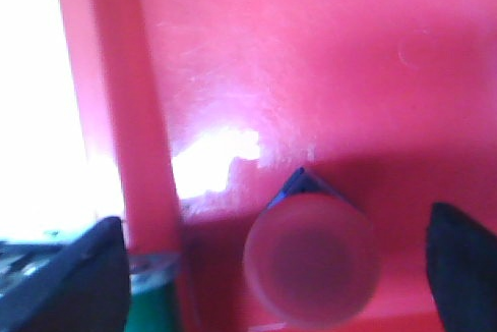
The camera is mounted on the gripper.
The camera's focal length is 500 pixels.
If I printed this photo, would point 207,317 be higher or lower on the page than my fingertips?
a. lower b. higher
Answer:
a.
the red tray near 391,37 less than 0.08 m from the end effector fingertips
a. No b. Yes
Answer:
a.
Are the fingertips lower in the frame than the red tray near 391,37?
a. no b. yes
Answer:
b.
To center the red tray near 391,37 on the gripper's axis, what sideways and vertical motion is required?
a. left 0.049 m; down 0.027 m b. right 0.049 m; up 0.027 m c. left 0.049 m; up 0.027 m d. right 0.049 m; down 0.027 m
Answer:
b.
